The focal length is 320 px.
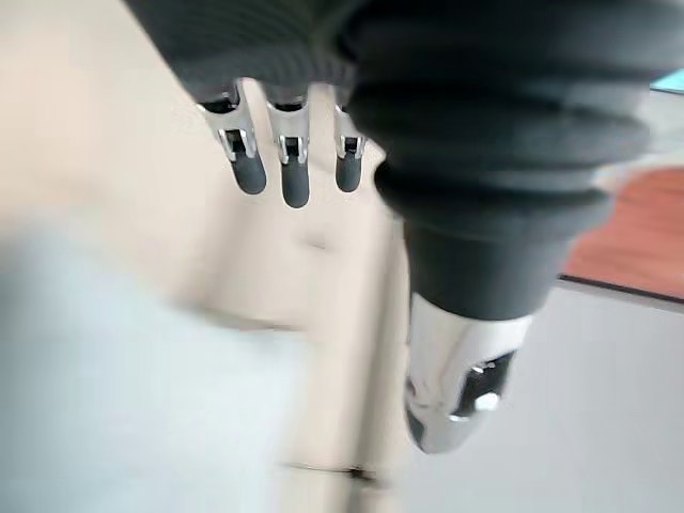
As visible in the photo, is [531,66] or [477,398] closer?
[531,66]

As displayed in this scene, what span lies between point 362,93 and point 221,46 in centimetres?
3.3

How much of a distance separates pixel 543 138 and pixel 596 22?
16 millimetres

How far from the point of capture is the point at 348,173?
6.96 inches

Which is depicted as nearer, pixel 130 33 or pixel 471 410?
pixel 471 410

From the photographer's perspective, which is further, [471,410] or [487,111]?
[471,410]

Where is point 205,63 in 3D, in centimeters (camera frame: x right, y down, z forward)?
(-3.3, -4.6, 7.4)

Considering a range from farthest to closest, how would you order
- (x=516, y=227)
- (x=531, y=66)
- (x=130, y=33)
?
(x=130, y=33) > (x=516, y=227) > (x=531, y=66)

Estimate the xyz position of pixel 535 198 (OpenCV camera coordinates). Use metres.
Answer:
(0.037, -0.013, 0.064)

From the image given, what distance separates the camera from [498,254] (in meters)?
0.070

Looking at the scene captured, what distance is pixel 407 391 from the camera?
105 millimetres

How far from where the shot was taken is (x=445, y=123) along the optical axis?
52 millimetres

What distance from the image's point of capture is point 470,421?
4.10 inches

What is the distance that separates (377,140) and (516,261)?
4.1 centimetres

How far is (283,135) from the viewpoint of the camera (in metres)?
0.183

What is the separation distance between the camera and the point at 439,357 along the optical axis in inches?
3.33

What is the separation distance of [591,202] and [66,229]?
322 millimetres

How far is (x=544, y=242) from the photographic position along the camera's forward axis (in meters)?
0.069

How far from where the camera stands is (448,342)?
0.092 metres

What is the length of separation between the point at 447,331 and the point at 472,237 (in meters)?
0.036

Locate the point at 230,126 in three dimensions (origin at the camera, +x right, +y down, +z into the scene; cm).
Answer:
(-5.5, -6.3, 14.9)

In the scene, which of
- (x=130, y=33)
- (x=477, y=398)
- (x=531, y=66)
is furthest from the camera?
(x=130, y=33)
